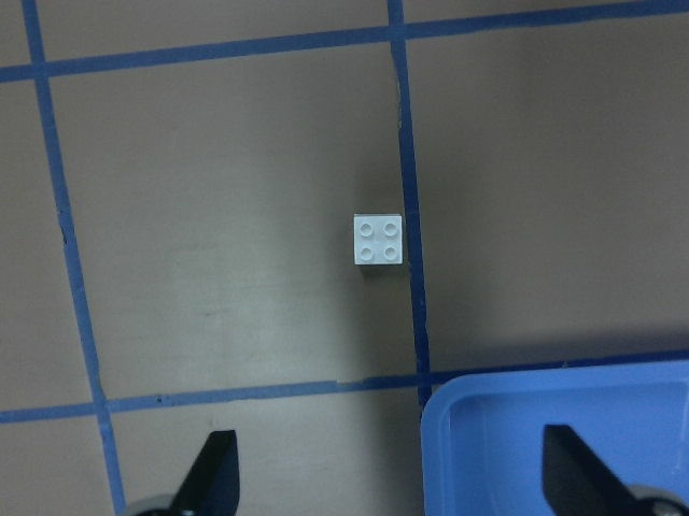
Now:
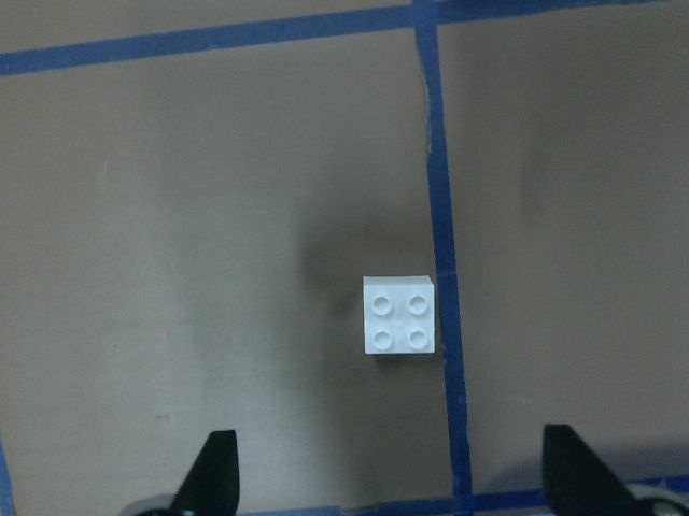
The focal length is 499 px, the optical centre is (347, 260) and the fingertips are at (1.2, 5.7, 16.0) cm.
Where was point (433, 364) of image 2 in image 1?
[402, 277]
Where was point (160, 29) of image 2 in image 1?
[216, 40]
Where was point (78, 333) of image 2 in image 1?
[151, 254]
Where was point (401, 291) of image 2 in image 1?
[379, 220]
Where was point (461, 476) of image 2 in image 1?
[422, 358]
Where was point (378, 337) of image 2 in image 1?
[363, 252]
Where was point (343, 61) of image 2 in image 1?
[342, 64]
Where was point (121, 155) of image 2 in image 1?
[185, 127]
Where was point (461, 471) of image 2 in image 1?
[422, 354]
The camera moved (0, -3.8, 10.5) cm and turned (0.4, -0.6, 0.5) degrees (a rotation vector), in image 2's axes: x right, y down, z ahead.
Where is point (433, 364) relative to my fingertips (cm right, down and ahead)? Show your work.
Match in image 1: (402, 277)
Lens distortion: small
Without the rotation = (402, 277) rotated by (-0.4, 0.6, -0.5) degrees = (407, 280)
Parallax in y = 280 − 364 = -84 px
Pixels from centre = 280 − 260 = 20 px
Depth = (focal length × move down − pixels from centre × move ahead) / parallax = (499 × (-3.8) − 20 × 10.5) / (-84) = (-1896.2 − 210) / (-84) = -2106.2 / (-84) = 25.1 cm
Right of the camera = (x − centre x) × depth / focal length = (433 − 347) × 25.1 / 499 = 4.3 cm
Down from the camera = (y − centre y) × depth / focal length = (364 − 260) × 25.1 / 499 = 5.2 cm
Offset = (right, down, depth) − fingertips = (4.3, 5.2, 25.1) − (1.2, 5.7, 16.0) = (3.1, -0.5, 9.1) cm
If I closed now, would that point be between the fingertips? no
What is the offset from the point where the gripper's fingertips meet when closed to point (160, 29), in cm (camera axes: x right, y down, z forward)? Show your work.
Match in image 1: (216, 40)
Lens distortion: small
Without the rotation = (216, 40) rotated by (-0.4, 0.6, -0.5) degrees = (220, 46)
Parallax in x = 220 − 160 = 60 px
Pixels from centre = 220 − 347 = -127 px
Depth = (focal length × move right − pixels from centre × move ahead) / parallax = (499 × 0 − (-127) × 10.5) / 60 = (0 − (-1333.5)) / 60 = 1333.5 / 60 = 22.2 cm
Right of the camera = (x − centre x) × depth / focal length = (160 − 347) × 22.2 / 499 = -8.3 cm
Down from the camera = (y − centre y) × depth / focal length = (29 − 260) × 22.2 / 499 = -10.3 cm
Offset = (right, down, depth) − fingertips = (-8.3, -10.3, 22.2) − (1.2, 5.7, 16.0) = (-9.5, -16.0, 6.2) cm
If I closed now, would that point be between the fingertips? no
